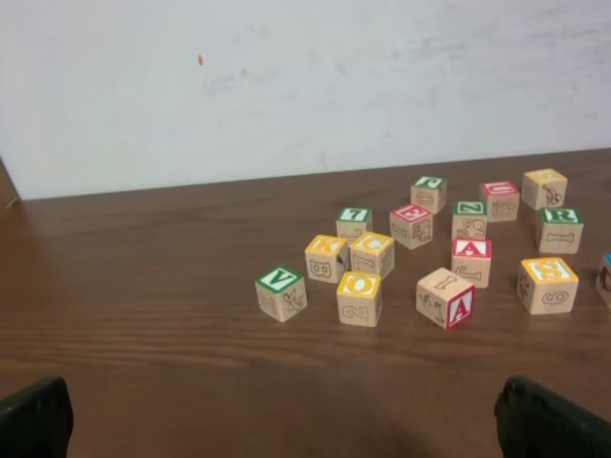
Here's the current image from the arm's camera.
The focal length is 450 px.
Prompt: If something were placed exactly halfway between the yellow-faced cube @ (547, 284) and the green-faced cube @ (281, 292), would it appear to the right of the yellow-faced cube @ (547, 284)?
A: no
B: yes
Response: A

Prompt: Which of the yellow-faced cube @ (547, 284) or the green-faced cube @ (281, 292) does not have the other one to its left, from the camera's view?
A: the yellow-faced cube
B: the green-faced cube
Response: B

